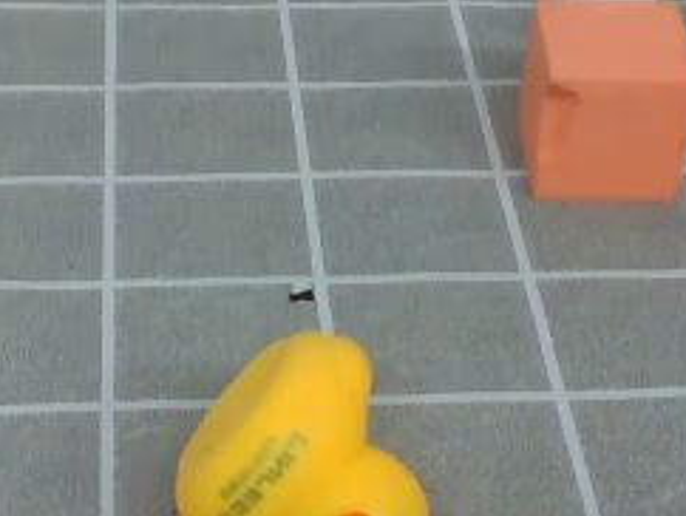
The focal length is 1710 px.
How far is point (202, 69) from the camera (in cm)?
46.7
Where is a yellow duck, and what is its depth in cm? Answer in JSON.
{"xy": [279, 469], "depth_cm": 30.8}
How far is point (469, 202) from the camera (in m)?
0.426
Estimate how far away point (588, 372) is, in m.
0.380
